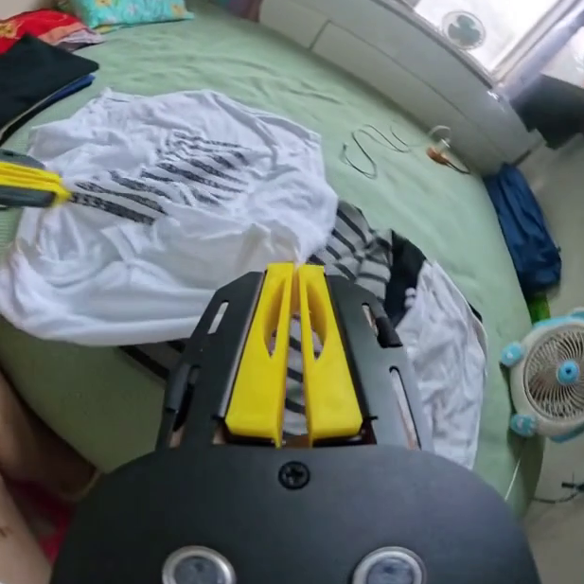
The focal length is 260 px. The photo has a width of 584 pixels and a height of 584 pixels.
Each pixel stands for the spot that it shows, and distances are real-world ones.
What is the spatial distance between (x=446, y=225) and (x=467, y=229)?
131 mm

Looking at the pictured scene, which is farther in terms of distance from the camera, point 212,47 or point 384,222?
point 212,47

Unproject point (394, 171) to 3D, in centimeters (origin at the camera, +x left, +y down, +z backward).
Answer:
(-27.5, -32.1, -63.2)

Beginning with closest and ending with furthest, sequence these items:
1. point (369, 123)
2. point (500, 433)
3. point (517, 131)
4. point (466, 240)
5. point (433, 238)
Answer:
point (500, 433)
point (433, 238)
point (466, 240)
point (369, 123)
point (517, 131)

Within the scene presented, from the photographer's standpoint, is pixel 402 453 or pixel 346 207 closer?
pixel 402 453

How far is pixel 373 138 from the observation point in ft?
2.257

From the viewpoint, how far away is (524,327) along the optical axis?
1.945 feet

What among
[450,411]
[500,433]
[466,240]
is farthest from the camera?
[466,240]

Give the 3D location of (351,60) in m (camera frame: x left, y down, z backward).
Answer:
(-0.272, -1.081, -0.924)

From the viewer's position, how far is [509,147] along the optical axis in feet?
3.119

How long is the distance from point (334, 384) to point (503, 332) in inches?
26.69

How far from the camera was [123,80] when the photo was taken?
384 millimetres

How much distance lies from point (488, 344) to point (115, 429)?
65.2 cm

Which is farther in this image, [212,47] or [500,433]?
[212,47]

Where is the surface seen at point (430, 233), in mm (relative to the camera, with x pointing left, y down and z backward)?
(-323, -134, -556)

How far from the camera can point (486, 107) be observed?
859 mm

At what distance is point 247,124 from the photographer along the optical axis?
43.8cm

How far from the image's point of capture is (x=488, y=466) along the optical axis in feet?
1.111

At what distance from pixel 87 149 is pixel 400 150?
82.5 cm

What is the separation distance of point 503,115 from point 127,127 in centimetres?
151.9

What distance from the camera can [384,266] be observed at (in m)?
0.358

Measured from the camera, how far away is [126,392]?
0.225 m

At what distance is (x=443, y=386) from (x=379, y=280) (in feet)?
0.558
